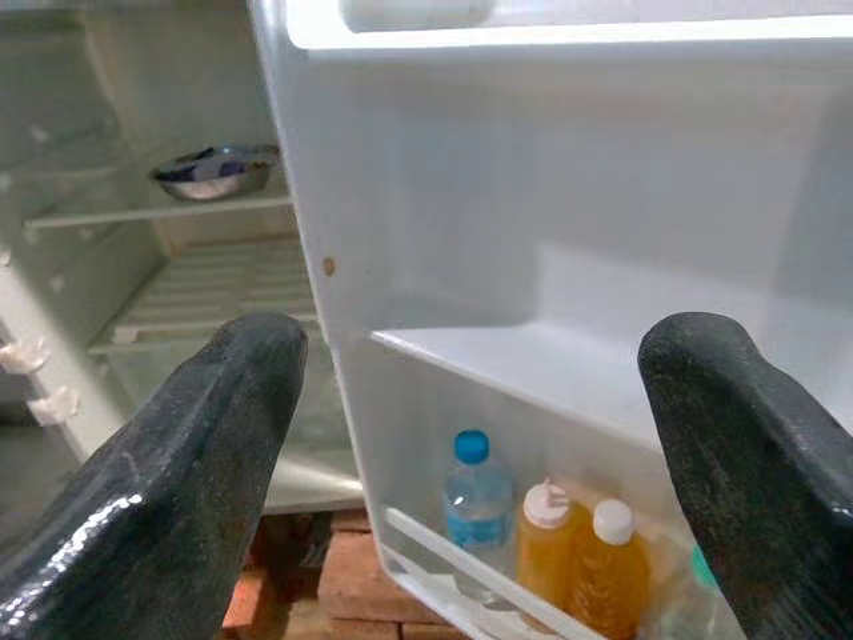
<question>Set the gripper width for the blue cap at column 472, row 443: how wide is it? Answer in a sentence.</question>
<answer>In reality, the blue cap at column 472, row 443 is 1.1 inches wide.</answer>
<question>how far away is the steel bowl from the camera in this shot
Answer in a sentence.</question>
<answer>Relative to the camera, the steel bowl sits at a depth of 24.7 inches.</answer>
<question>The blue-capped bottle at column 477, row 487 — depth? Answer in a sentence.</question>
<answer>The z-distance from the camera to the blue-capped bottle at column 477, row 487 is 18.8 inches.</answer>
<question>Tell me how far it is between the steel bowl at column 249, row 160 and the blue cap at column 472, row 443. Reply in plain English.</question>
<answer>Straight-line distance, the steel bowl at column 249, row 160 to the blue cap at column 472, row 443: 16.3 inches.</answer>
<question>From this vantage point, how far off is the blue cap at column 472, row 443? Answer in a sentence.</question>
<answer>Measured from the camera, the blue cap at column 472, row 443 is 18.2 inches away.</answer>
